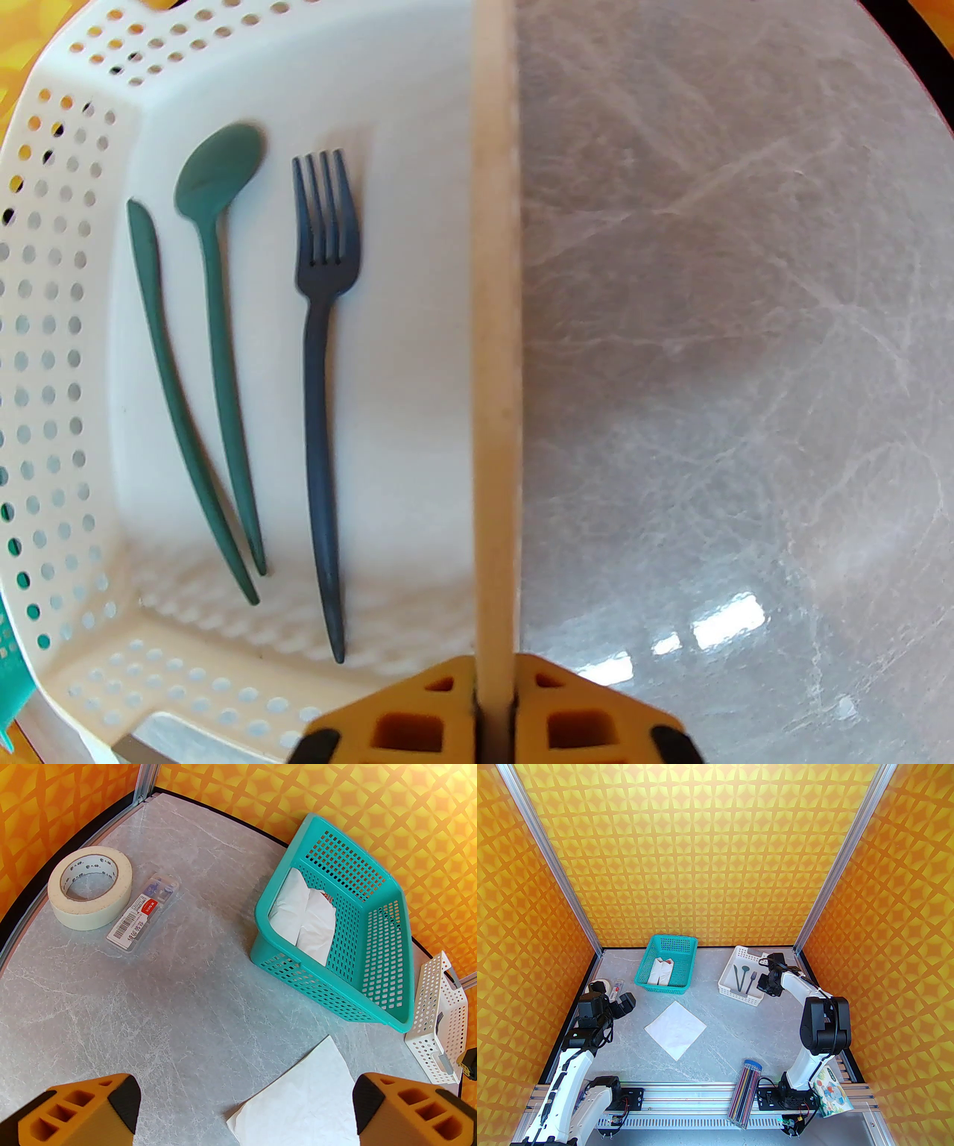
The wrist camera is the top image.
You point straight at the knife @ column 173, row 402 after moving 12.5 centimeters left and 1.0 centimeters up.
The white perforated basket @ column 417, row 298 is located 10.6 centimeters from the end effector's fingertips.
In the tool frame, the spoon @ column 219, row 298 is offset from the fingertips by 10.0 centimeters left, 4.7 centimeters up and 10.6 centimeters forward.
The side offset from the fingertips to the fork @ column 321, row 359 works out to 5.5 centimeters left.
